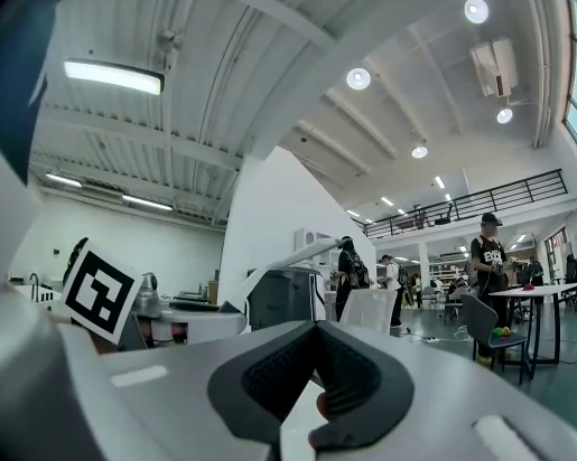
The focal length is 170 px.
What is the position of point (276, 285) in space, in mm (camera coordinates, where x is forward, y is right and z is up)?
(1427, -114, -477)

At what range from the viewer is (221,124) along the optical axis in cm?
180.1

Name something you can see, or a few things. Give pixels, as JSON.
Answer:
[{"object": "white blade", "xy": [312, 251]}]

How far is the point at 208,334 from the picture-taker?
15.6 centimetres

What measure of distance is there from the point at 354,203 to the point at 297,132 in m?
4.05

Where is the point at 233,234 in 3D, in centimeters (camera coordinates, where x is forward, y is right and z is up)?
(171.2, -55.8, -3.7)

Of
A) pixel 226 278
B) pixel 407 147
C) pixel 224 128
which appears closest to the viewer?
pixel 226 278

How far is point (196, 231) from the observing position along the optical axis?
4.46m

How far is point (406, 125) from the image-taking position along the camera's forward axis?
14.027 feet

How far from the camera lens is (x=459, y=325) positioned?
77.11 inches

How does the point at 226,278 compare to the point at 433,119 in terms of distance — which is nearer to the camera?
the point at 226,278

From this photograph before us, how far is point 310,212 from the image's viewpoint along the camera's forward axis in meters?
3.45

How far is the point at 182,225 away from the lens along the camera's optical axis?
4.28 meters

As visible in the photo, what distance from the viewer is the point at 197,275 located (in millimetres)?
4218

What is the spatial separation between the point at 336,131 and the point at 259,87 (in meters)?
4.90

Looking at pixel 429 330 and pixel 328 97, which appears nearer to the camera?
pixel 429 330

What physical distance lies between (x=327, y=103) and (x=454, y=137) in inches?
175.40

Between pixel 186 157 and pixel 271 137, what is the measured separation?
1.58 m
